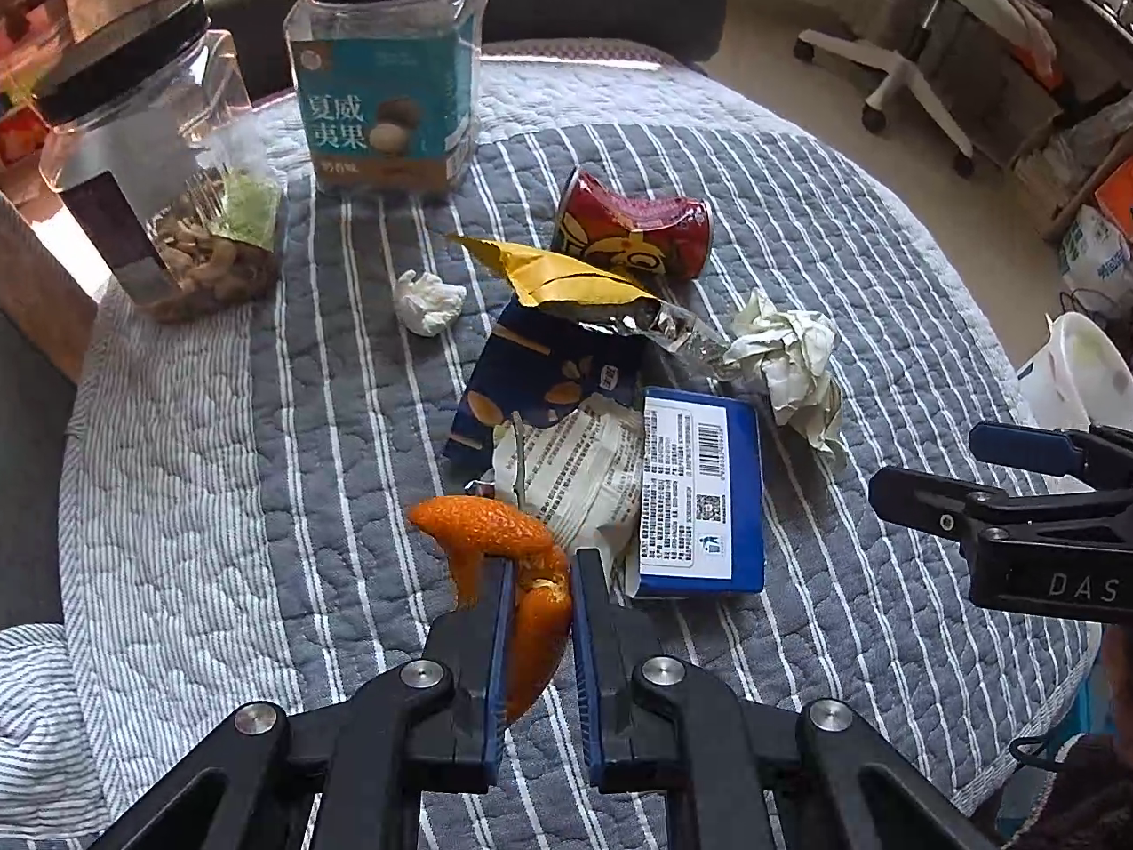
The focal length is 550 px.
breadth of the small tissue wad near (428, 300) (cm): 4
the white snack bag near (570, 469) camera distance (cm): 21
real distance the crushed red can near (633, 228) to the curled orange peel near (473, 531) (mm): 201
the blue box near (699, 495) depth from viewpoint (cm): 22
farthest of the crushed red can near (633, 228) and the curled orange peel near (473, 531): crushed red can
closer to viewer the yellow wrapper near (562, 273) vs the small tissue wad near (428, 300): yellow wrapper
